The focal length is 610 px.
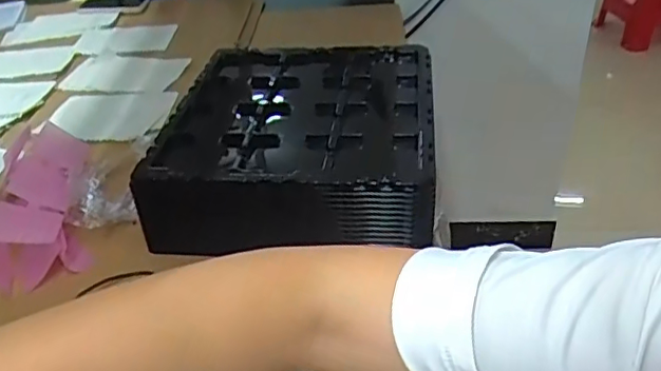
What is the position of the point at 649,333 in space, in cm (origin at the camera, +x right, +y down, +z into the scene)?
(12.5, 5.8, 23.8)

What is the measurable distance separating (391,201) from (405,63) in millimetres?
317

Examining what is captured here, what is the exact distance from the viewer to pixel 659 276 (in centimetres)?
24.5

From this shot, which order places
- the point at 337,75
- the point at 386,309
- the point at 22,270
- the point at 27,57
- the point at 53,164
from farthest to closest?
the point at 27,57, the point at 337,75, the point at 53,164, the point at 22,270, the point at 386,309

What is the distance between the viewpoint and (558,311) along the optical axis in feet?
0.86

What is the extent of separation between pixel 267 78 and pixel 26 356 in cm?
66.4

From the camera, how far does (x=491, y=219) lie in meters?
1.70

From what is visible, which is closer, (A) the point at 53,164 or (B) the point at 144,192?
(B) the point at 144,192

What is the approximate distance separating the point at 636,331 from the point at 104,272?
24.90 inches

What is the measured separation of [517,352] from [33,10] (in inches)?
59.21

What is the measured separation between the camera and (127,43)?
1219 millimetres

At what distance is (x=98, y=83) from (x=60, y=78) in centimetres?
8.5

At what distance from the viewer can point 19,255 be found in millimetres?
659

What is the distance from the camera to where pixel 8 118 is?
3.444ft

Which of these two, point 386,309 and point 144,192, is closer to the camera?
point 386,309

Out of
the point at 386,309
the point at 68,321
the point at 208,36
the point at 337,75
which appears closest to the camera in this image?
the point at 68,321

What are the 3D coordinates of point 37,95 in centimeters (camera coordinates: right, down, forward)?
(-51.8, -16.0, 107.7)

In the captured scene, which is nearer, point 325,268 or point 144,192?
point 325,268

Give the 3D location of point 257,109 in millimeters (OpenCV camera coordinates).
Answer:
(-97, -101, 808)

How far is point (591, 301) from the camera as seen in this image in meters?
0.26

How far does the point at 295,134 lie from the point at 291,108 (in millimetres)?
63

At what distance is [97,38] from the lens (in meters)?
1.26

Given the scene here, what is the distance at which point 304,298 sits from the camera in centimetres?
31.5
